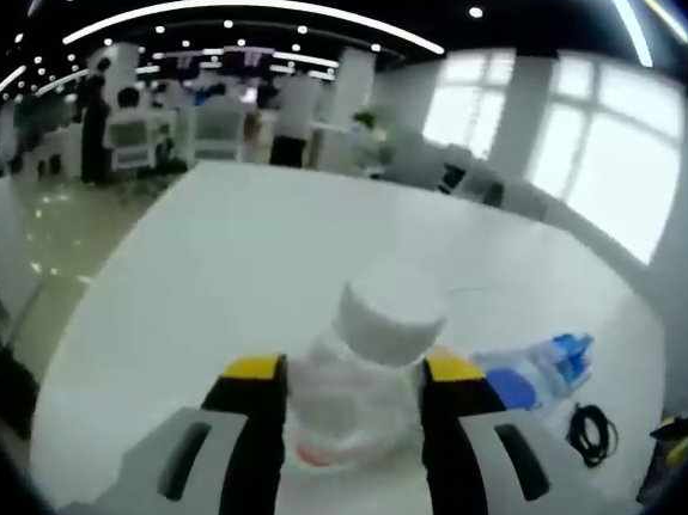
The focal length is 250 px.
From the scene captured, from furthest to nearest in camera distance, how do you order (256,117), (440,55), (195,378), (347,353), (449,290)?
(440,55)
(256,117)
(449,290)
(195,378)
(347,353)

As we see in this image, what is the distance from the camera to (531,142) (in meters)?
2.032

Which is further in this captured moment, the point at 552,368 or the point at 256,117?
the point at 256,117

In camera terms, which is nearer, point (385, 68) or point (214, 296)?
point (214, 296)

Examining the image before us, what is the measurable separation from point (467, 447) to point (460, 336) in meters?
0.286

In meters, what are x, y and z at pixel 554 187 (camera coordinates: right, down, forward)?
(2.129, -0.701, 1.841)

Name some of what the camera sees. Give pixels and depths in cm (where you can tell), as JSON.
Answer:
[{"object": "white table", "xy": [255, 258], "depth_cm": 35.1}, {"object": "coiled black cable", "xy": [591, 433]}, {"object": "blue packet", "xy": [542, 372], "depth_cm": 23.5}, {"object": "person", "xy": [96, 127]}, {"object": "clear plastic bottle", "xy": [364, 384]}]

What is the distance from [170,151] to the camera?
223.3 cm

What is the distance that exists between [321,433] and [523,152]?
10.387ft

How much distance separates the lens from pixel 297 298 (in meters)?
0.304

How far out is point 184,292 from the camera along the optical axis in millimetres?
260

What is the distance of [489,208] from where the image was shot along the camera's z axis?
105.7 centimetres

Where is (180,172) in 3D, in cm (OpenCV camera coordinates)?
(-190.6, -96.9, 238.4)

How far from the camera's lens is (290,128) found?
222.8cm

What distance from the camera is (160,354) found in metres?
0.185

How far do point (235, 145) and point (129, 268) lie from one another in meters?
1.975

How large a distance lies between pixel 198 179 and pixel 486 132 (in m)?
3.401

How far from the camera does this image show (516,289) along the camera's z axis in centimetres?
44.5
